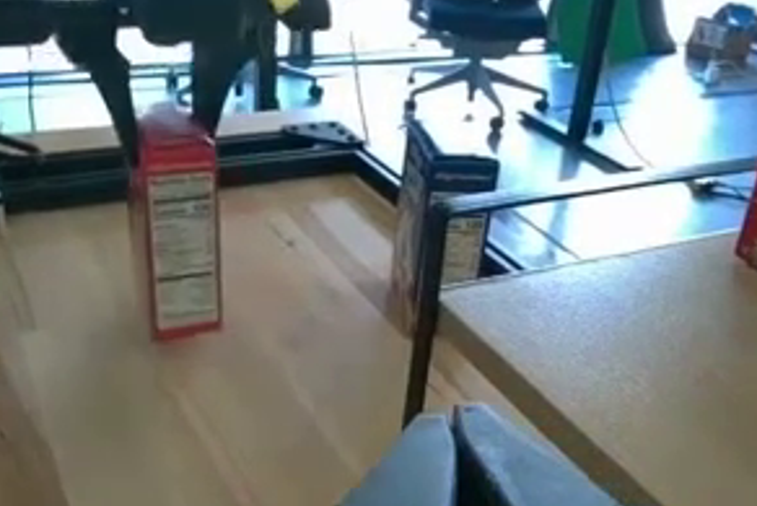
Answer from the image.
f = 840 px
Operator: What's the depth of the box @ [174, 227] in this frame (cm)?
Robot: roughly 48.9cm
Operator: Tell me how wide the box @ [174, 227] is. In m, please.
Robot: roughly 0.046m
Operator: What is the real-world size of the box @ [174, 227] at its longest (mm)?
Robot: roughly 138mm
